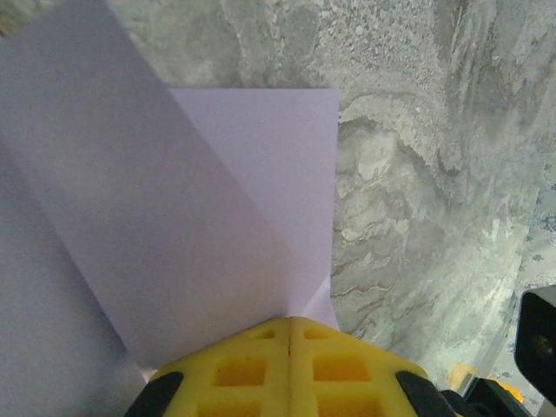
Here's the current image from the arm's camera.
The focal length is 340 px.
farther target (the surface at (409, 172), the surface at (534, 168)): the surface at (534, 168)
viewer distance to the surface at (268, 305): 86mm
est. distance the surface at (180, 264) to the surface at (268, 305): 30mm
